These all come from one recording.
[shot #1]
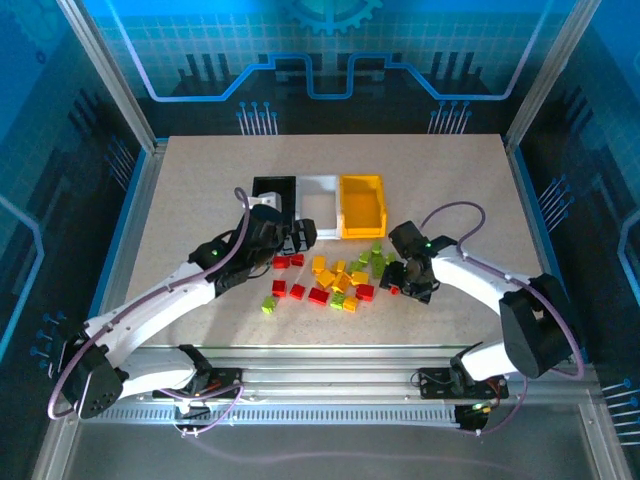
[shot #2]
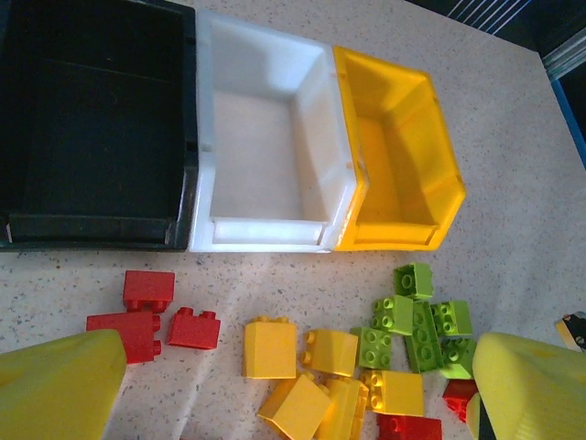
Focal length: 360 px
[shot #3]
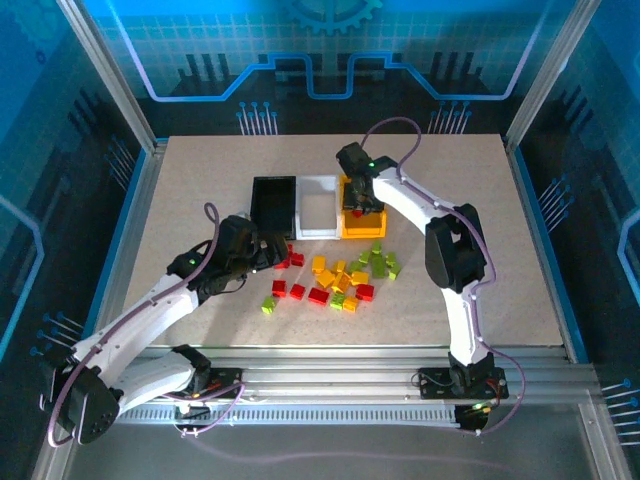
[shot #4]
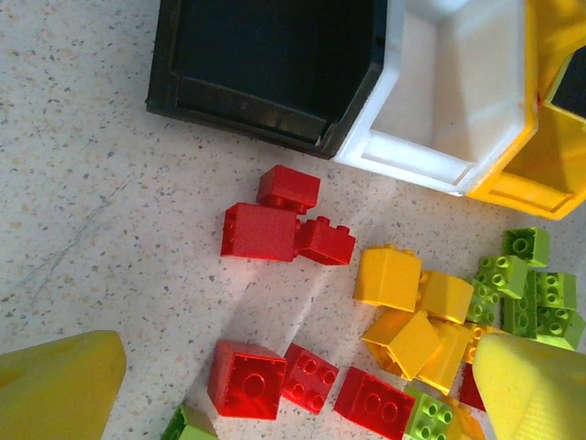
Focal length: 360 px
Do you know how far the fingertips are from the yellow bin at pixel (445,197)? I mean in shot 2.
289 millimetres

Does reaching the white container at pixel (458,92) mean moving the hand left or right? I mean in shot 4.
right

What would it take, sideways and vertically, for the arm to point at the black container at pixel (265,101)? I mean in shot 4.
20 millimetres left, 40 millimetres up

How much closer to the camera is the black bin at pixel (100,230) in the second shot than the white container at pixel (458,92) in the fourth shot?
67 millimetres

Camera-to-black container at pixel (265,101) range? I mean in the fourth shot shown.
209 millimetres

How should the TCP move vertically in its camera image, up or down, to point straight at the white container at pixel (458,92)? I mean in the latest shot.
up

